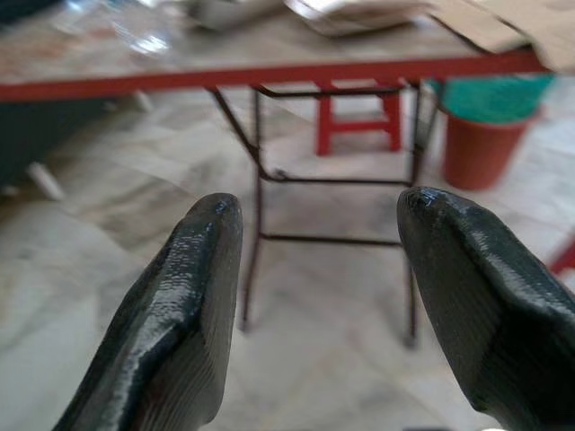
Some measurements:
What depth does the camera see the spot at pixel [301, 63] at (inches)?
About 11.1 inches.

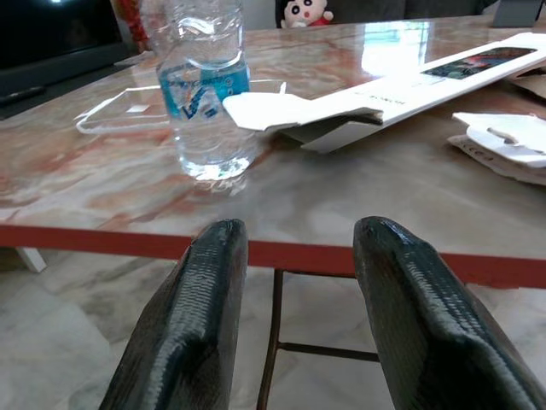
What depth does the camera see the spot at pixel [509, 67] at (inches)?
About 10.6 inches.

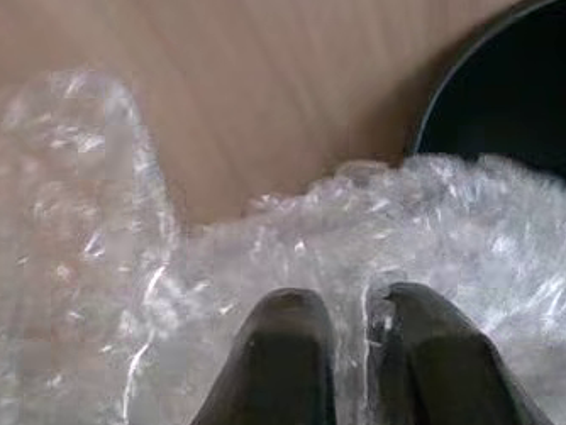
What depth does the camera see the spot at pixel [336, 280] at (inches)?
About 4.2 inches.

